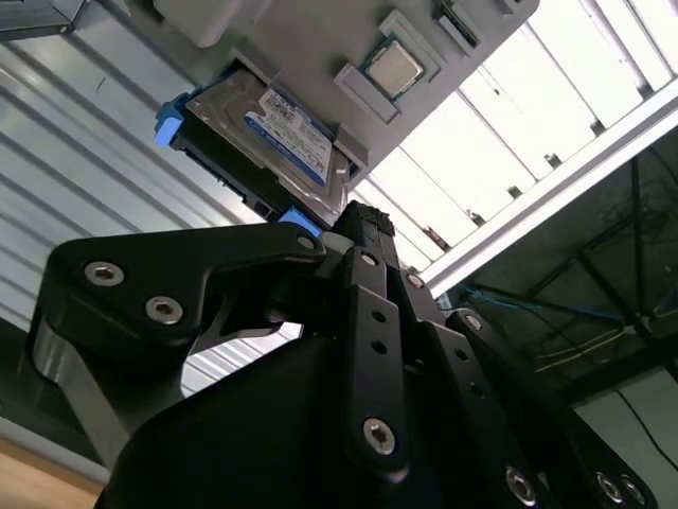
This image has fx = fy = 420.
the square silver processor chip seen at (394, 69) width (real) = 3 centimeters.
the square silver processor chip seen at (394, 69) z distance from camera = 31 centimeters.
